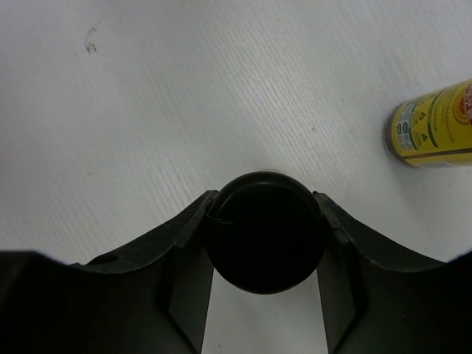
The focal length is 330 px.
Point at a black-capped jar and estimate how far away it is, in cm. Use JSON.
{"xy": [263, 238], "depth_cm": 11.0}
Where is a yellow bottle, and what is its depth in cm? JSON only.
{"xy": [451, 124], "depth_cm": 13.8}
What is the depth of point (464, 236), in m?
0.21
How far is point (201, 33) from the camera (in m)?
0.22
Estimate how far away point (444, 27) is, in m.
0.21
